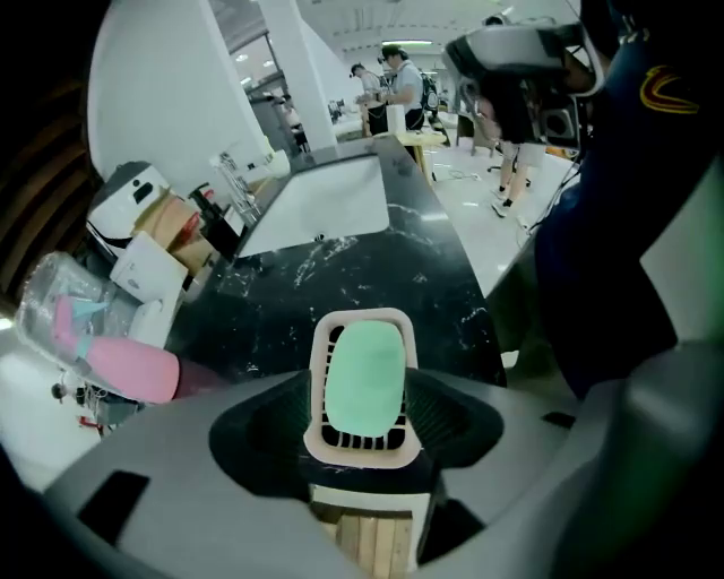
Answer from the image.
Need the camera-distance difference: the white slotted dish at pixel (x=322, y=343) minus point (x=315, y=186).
Approximately -280mm.
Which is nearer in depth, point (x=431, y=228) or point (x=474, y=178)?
Point (x=431, y=228).
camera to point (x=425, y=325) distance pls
Approximately 152mm.
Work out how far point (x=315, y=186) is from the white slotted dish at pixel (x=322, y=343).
Approximately 444mm.
